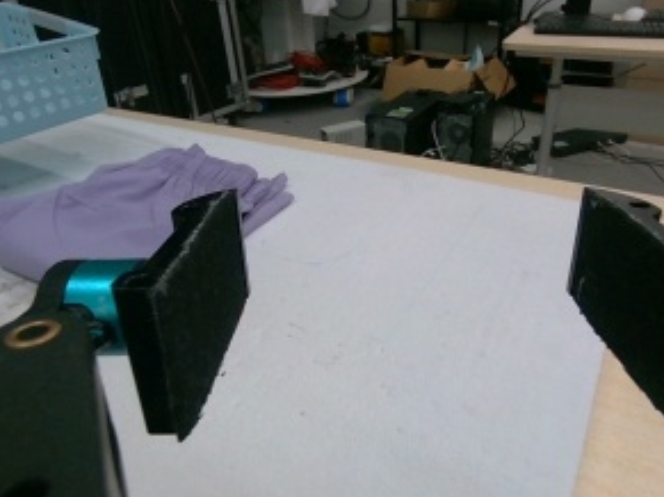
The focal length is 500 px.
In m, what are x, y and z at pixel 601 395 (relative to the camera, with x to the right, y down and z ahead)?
(0.149, 0.081, 0.262)

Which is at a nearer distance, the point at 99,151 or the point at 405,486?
the point at 405,486

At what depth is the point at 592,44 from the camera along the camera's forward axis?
1.249 m

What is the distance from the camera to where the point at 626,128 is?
166.4cm

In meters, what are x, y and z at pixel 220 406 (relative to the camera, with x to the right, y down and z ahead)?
(-0.061, 0.088, 0.280)

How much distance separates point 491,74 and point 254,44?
145.0cm

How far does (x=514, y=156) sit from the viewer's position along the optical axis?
2.153 meters

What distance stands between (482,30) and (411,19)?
0.450 metres

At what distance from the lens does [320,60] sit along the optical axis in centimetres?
312.0

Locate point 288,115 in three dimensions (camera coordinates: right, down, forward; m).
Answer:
(-0.252, -0.796, 2.983)

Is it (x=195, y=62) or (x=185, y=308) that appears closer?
(x=185, y=308)

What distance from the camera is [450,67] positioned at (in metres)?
2.609

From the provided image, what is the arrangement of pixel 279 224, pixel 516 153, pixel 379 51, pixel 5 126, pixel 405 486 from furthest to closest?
1. pixel 379 51
2. pixel 516 153
3. pixel 5 126
4. pixel 279 224
5. pixel 405 486

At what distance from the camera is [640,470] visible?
224 millimetres

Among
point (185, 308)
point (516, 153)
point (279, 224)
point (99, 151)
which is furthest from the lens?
point (516, 153)

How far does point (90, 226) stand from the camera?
43.7 cm

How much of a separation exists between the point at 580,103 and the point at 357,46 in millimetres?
1993

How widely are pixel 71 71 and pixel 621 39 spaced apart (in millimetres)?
1334

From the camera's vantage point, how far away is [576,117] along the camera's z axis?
1.717 metres

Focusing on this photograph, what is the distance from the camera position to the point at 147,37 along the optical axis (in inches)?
77.81

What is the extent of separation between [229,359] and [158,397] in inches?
9.42

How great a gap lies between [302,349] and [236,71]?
2.574 metres

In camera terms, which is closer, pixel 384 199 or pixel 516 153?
pixel 384 199
